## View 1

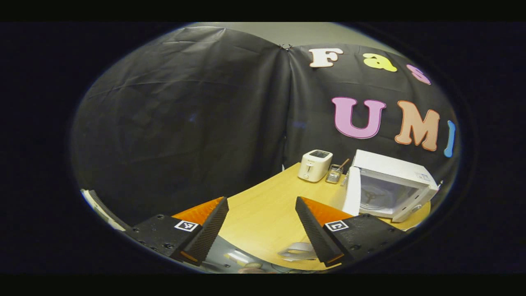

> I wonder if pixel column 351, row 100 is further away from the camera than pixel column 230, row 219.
Yes.
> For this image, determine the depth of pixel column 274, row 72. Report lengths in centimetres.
About 72.5 centimeters.
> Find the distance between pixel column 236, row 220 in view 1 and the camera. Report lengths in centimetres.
About 34.4 centimeters.
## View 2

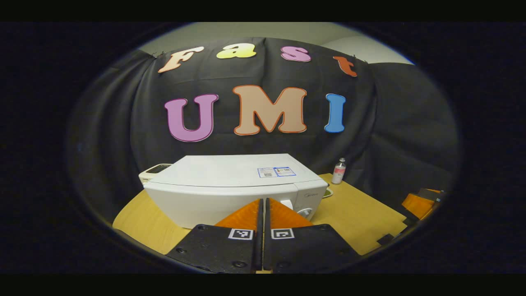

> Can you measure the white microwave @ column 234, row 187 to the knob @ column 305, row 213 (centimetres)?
About 16.8 centimeters.
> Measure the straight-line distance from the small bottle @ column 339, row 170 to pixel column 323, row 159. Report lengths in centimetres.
About 14.9 centimeters.
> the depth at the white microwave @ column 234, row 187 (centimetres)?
About 22.4 centimeters.
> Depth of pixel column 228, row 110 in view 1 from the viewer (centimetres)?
About 59.5 centimeters.
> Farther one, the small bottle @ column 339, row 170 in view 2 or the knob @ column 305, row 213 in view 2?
The small bottle.
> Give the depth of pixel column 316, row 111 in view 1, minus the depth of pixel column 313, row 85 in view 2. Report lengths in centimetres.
14.6 centimeters.
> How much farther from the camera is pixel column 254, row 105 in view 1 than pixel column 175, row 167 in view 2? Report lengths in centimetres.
38.2 centimeters.
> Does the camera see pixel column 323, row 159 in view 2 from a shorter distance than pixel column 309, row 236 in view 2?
No.
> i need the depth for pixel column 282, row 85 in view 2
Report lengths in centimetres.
About 54.8 centimeters.
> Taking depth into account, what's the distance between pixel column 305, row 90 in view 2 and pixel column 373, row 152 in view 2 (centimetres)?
About 61.1 centimeters.
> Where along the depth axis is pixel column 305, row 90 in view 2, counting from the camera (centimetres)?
About 57.3 centimeters.
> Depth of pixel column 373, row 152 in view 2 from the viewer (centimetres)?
About 62.1 centimeters.
